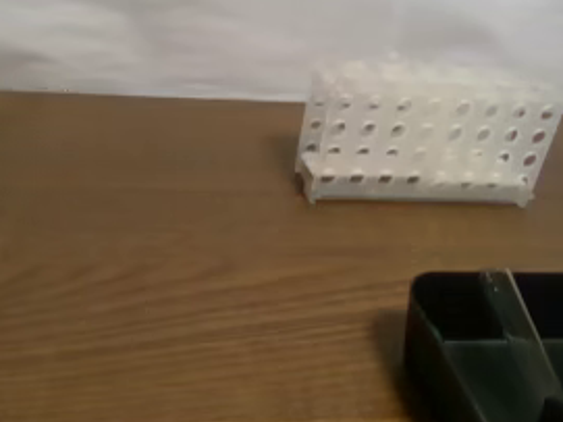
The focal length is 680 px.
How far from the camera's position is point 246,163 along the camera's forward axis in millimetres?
543

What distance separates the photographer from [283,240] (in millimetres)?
459

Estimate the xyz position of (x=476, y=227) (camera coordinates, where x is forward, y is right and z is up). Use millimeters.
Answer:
(513, 140, -12)

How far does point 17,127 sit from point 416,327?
0.361m

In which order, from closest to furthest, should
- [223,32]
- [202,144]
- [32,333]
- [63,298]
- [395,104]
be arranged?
1. [32,333]
2. [63,298]
3. [395,104]
4. [202,144]
5. [223,32]

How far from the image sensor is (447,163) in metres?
0.517

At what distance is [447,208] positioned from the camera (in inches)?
20.94

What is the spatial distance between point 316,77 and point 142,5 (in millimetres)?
199

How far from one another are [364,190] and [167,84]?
0.749ft

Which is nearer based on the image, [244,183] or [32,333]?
[32,333]

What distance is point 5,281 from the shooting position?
37.5cm

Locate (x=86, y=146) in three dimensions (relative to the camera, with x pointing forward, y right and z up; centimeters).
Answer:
(52.6, -15.7, 5.2)

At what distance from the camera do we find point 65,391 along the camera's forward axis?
316mm

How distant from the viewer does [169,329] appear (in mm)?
365

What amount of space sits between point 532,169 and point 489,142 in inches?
1.82

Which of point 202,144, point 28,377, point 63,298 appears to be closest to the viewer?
point 28,377

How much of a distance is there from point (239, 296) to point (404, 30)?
36.4 centimetres

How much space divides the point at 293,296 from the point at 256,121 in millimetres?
246

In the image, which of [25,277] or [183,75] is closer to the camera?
[25,277]

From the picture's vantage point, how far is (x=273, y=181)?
52.6 cm

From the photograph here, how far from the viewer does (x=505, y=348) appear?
0.398 meters

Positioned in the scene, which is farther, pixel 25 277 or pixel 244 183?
pixel 244 183

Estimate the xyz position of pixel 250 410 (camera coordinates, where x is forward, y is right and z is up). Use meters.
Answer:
(0.328, -0.016, -0.096)
